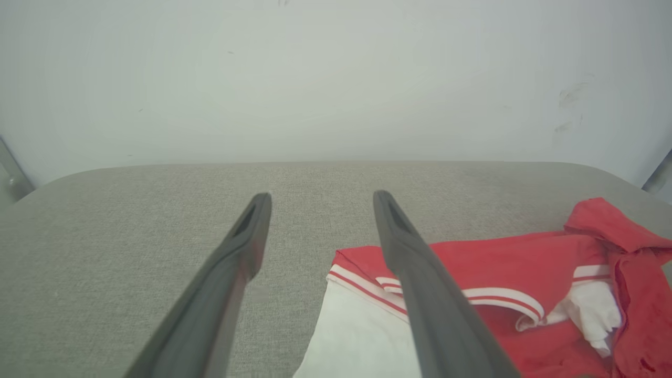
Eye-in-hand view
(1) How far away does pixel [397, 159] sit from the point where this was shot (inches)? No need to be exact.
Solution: The range from the camera to pixel [397, 159] is 27 in.
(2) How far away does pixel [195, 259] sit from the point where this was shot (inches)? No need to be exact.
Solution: The range from the camera to pixel [195, 259] is 10 in.
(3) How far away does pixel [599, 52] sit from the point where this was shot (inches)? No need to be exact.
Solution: The range from the camera to pixel [599, 52] is 23 in.
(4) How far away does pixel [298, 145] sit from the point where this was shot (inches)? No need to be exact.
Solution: The range from the camera to pixel [298, 145] is 25 in.
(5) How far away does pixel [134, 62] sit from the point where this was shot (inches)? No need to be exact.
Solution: The range from the camera to pixel [134, 62] is 20 in.
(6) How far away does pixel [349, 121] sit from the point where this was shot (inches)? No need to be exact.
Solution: The range from the camera to pixel [349, 121] is 24 in.
